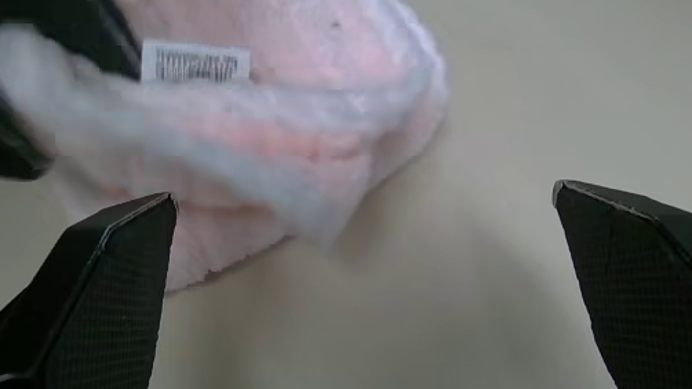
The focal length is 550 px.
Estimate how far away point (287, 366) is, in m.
0.13
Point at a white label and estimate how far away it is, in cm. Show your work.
Position in the image: (196, 64)
Edges: (142, 61), (250, 61)
Apparent size = 250 - 142 = 108 px
Physical size ≈ 2.5 cm
Distance from the camera = focal length × physical size / apparent size = 550 × 2.5 / 108 = 12.7 cm
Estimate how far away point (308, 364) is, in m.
0.13
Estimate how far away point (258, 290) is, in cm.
14.3
